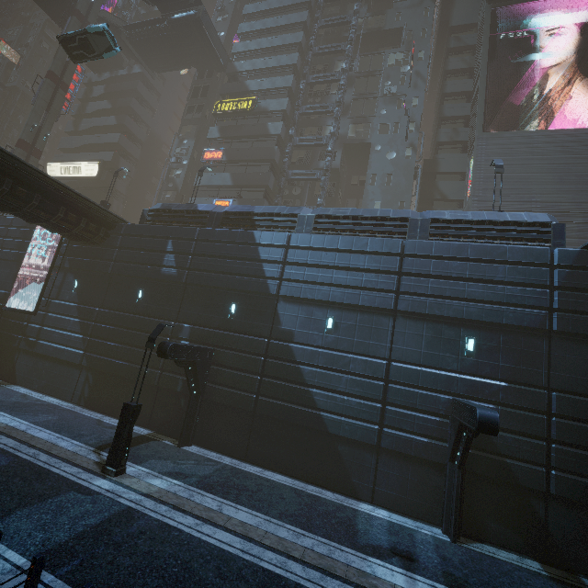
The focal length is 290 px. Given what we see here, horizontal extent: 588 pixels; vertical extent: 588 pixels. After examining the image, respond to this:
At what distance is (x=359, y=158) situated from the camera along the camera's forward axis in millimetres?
33344

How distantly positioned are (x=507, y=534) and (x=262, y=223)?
17.6 metres

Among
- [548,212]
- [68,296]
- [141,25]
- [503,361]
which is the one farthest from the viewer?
[141,25]

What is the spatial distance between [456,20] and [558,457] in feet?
144

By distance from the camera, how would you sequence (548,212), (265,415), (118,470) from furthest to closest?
(548,212), (265,415), (118,470)

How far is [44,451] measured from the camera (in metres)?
11.5

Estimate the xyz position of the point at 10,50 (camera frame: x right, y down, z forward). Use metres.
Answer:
(-54.02, -46.49, 56.03)

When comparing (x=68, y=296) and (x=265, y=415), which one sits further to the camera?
(x=68, y=296)

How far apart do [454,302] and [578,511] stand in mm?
8377

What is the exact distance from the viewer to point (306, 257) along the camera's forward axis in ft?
51.4

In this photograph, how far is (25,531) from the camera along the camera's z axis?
23.9 ft

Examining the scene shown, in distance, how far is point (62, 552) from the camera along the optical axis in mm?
6859

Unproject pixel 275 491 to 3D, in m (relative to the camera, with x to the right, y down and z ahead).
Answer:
(-0.75, 7.93, 11.78)

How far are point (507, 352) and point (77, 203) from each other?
24.0m

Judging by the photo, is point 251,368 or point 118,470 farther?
point 251,368

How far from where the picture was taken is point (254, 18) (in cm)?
3656

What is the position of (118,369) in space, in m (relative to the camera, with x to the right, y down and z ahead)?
(-10.32, 4.47, 17.34)

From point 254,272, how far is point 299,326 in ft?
13.1

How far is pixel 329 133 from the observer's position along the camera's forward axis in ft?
107

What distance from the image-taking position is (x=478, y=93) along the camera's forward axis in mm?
27438

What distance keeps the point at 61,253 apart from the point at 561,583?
3058cm

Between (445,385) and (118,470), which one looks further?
(445,385)

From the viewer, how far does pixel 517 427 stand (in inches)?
449
